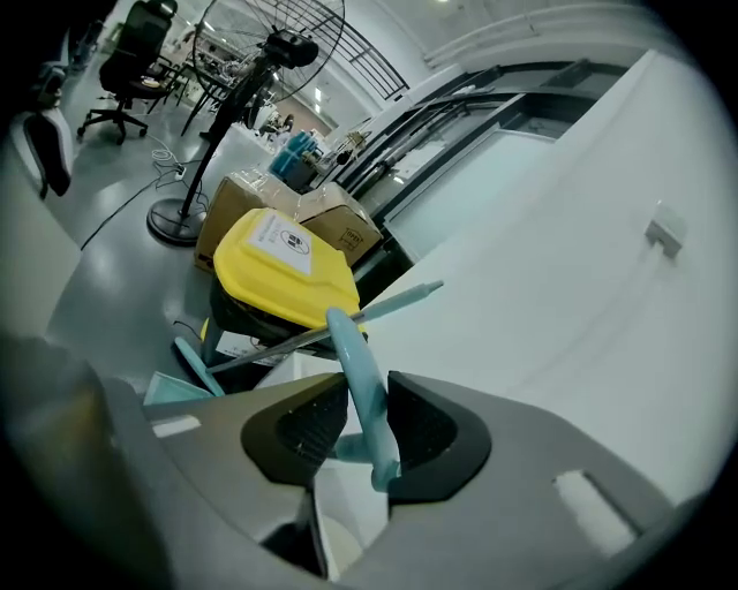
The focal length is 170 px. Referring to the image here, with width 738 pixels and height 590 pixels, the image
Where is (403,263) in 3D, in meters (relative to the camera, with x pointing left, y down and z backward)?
(-0.241, -0.199, -1.266)

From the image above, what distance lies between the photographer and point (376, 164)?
1777mm

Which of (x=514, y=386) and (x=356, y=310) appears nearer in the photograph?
(x=514, y=386)

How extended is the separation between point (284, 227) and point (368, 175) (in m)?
1.813

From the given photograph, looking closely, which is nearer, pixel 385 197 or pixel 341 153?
pixel 385 197

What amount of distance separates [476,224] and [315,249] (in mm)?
437

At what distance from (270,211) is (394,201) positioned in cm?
102.0

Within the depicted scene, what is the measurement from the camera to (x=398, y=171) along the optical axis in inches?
59.74

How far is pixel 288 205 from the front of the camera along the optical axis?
0.764 metres

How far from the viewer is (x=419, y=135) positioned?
4.838 feet

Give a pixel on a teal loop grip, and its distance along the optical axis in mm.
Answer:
[360,379], 95 mm

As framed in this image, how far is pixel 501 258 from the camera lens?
308mm

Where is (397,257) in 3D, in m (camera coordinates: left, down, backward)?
(-0.208, -0.254, -1.328)

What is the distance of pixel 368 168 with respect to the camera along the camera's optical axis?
2.239 meters

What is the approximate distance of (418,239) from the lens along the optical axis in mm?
1015

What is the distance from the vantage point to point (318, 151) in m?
2.729

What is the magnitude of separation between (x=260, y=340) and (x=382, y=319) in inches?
11.74

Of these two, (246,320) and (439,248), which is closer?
(246,320)
